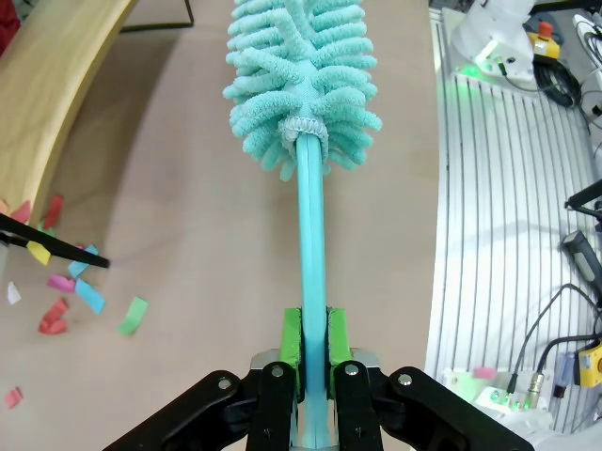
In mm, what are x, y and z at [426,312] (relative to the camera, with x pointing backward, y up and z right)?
(-376, -95, 140)

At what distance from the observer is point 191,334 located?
35.9 cm

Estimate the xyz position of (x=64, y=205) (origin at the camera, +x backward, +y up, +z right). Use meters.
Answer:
(-0.390, 0.036, -0.337)

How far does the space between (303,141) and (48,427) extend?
0.50 m

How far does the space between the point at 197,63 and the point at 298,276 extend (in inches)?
13.71

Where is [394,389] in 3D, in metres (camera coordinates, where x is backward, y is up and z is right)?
(-0.095, -0.049, 0.027)

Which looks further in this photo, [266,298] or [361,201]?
[361,201]

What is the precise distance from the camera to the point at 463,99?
622 millimetres

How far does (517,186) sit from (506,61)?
11.46 inches

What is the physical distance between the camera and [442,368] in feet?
1.60

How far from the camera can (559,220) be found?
56.4 cm

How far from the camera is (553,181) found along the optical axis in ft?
1.93

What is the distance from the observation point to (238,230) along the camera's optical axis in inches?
15.40

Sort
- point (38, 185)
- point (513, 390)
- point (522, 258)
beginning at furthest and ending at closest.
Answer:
point (522, 258) > point (513, 390) > point (38, 185)

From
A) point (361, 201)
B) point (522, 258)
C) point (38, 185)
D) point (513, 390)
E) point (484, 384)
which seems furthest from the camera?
point (522, 258)

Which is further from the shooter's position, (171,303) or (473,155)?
(473,155)

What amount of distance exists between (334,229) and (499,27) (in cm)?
56.7

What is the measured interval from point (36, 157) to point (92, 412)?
310mm

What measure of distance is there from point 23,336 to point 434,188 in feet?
1.96

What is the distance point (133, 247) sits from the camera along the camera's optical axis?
0.38 meters

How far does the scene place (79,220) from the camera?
0.39 m

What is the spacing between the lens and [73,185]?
398 mm
